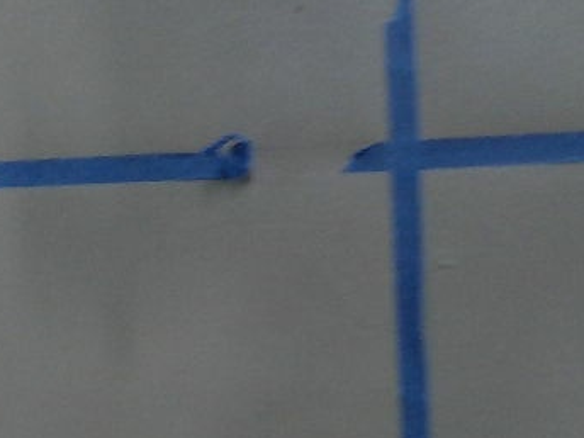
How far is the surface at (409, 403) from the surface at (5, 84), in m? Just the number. 0.185
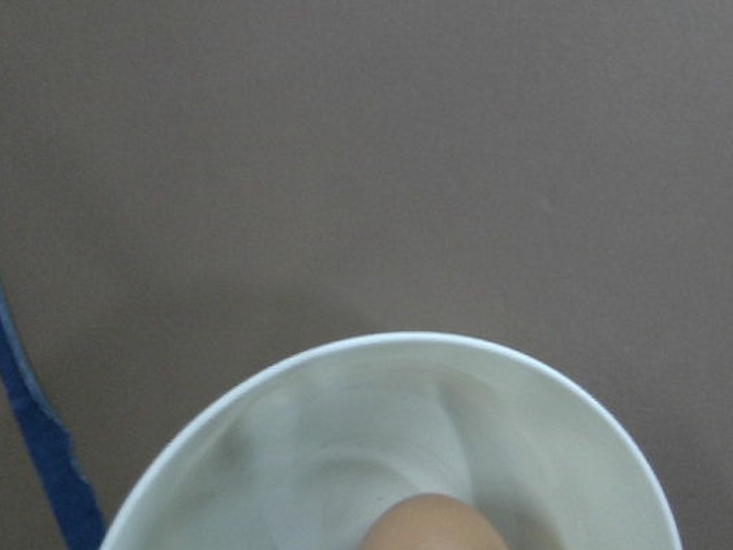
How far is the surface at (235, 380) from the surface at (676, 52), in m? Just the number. 0.156
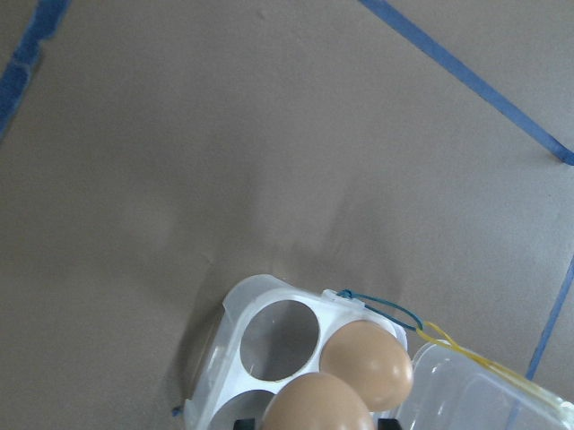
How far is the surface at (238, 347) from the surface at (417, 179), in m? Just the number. 0.151
